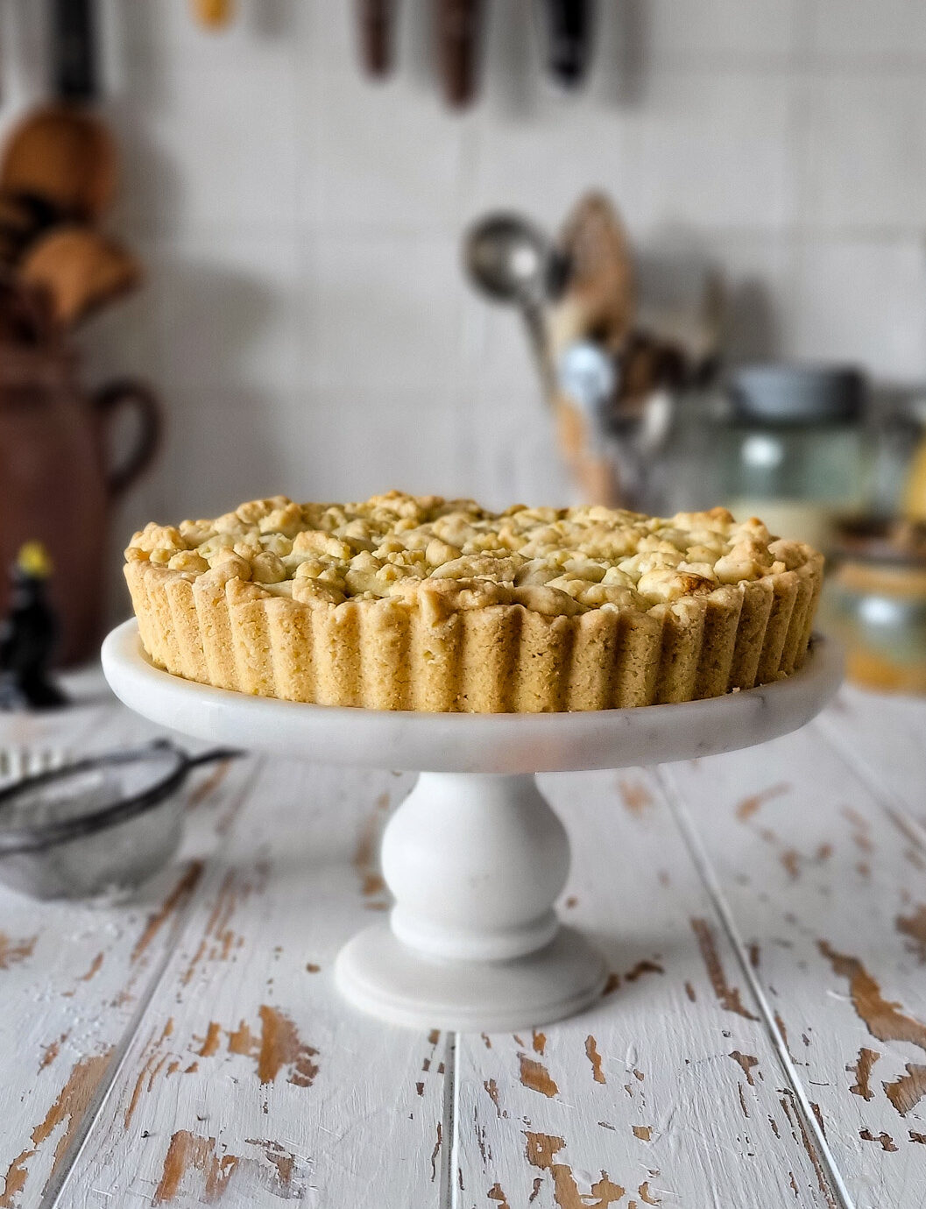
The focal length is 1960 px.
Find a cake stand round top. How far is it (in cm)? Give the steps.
Position in the image: (471, 729)
Opposite edges: (115, 693), (810, 717)
Apparent size = sqrt((810 - 115)**2 + (717 - 693)**2) = 695 px
Actual size ~ 23.8 cm
Distance from the camera = focal length * actual size / apparent size = 1960 * 23.8 / 695 = 67.1 cm
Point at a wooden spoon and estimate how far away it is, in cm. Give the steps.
Position in the image: (79, 271)
Opposite edges: (19, 266), (140, 277)
Apparent size = sqrt((140 - 19)**2 + (277 - 266)**2) = 121 px
Actual size ~ 8.1 cm
Distance from the camera = focal length * actual size / apparent size = 1960 * 8.1 / 121 = 131.2 cm
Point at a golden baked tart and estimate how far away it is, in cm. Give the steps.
Position in the image: (470, 602)
Opposite edges: (136, 597), (812, 611)
Apparent size = sqrt((812 - 136)**2 + (611 - 597)**2) = 676 px
Actual size ~ 24.0 cm
Distance from the camera = focal length * actual size / apparent size = 1960 * 24.0 / 676 = 69.6 cm
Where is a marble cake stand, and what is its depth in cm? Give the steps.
Position in the image: (471, 827)
Opposite edges: (109, 682), (816, 712)
Apparent size = sqrt((816 - 109)**2 + (712 - 682)**2) = 708 px
Actual size ~ 27.0 cm
Distance from the camera = focal length * actual size / apparent size = 1960 * 27.0 / 708 = 74.7 cm
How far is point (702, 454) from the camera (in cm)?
144.3
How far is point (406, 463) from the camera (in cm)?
144.3
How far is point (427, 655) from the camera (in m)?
0.675
